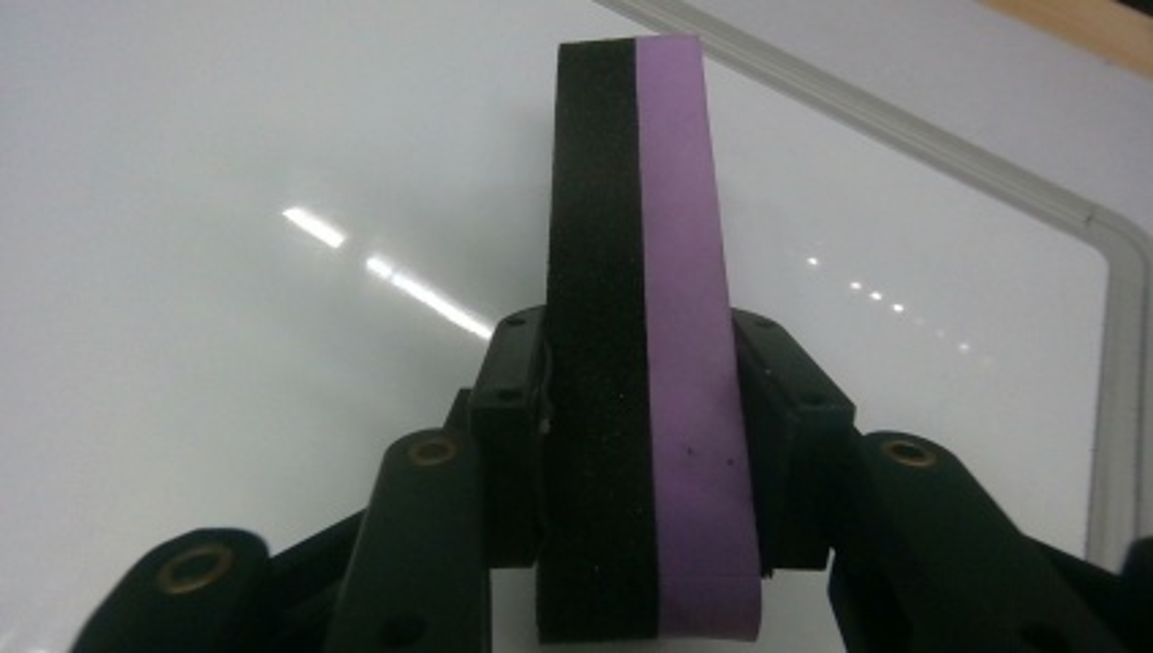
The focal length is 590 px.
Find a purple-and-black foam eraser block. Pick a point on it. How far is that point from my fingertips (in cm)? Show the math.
Where the fingertips would meet: at (622, 360), depth: about 11.2 cm
Purple-and-black foam eraser block: at (651, 564), depth: about 7.8 cm
Forward = object depth - fingertip depth = 7.8 - 11.2 = -3.4 cm
Right of the fingertips: about 0.1 cm
Down from the fingertips: about 2.5 cm
Straight-line distance = sqrt(forward^2 + right^2 + down^2) = sqrt((-3.4)^2 + 0.1^2 + 2.5^2) = 4.2 cm
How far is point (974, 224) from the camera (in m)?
0.181
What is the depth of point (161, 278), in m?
0.137
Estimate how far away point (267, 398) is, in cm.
12.9
